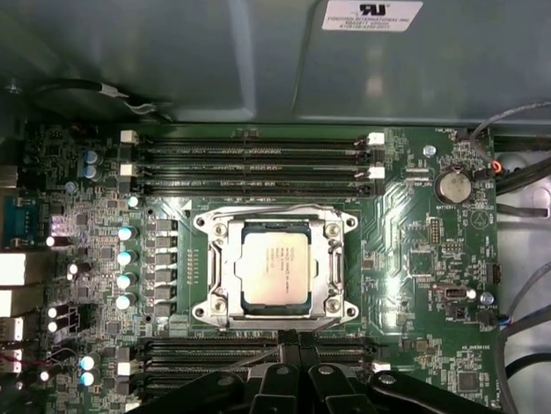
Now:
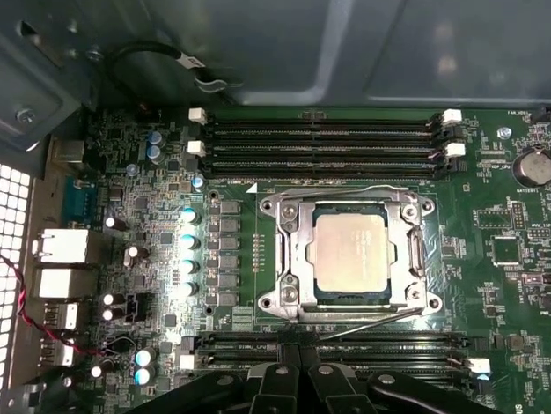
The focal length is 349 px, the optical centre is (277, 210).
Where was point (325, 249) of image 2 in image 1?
[252, 265]
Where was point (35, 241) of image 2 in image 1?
out of view
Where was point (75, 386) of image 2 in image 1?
[28, 387]
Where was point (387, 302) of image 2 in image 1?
[308, 312]
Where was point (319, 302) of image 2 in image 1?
[246, 312]
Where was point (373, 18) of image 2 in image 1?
[278, 65]
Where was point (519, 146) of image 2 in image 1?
[443, 164]
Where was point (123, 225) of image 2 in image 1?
[65, 241]
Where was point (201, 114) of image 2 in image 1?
[132, 136]
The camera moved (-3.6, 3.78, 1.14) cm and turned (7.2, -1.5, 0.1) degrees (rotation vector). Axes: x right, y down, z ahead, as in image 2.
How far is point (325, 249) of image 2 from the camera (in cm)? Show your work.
Match in image 1: (252, 265)
Lens distortion: small
Without the rotation = (252, 265) rotated by (-7.2, 1.5, -0.1) degrees = (261, 311)
Shift in x = 261 - 325 = -64 px
Pixels from centre = 261 - 277 = -16 px
Depth = (focal length * move right - pixels from centre * move ahead) / shift = (349 * (-3.6) - (-16) * 1.14) / (-64) = (-1256.4 - (-18.24)) / (-64) = -1238.16 / (-64) = 19.3 cm
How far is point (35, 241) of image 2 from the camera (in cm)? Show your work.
Match in image 1: out of view, so can't triangulate
Depth by eye: about 17.1 cm
